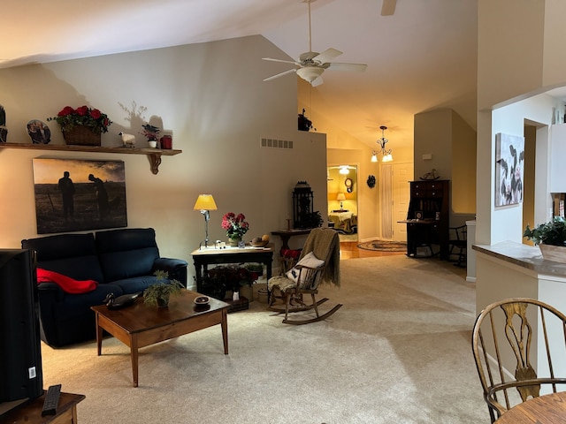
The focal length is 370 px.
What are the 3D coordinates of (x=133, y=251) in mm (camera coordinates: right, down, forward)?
(-1843, 484, 4531)

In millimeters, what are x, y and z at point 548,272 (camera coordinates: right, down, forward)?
(1753, 400, 2432)

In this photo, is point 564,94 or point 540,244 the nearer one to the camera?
point 540,244

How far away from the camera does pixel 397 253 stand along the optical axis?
8070 mm

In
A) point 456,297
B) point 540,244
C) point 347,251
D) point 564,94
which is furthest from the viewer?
point 347,251

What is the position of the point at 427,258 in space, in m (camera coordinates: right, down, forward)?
(2.88, 0.93, 7.35)

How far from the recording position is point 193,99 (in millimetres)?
5406

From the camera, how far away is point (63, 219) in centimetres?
429

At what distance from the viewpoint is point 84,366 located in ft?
10.2

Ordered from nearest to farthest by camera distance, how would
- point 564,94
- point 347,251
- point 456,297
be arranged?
1. point 564,94
2. point 456,297
3. point 347,251

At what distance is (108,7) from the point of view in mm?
3064

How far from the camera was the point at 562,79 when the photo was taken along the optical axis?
2.50m

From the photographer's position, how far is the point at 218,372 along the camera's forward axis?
2.94m

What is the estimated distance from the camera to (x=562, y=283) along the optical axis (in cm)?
242

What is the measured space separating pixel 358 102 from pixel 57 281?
6.20 meters

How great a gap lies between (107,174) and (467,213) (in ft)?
20.4

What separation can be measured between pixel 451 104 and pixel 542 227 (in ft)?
15.8

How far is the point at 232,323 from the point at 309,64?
9.40 feet

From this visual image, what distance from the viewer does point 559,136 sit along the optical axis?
3.95 metres

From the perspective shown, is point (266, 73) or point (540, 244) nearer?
point (540, 244)

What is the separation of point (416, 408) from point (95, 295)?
3.04 m

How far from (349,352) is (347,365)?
0.25 meters

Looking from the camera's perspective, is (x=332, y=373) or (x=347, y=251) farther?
(x=347, y=251)
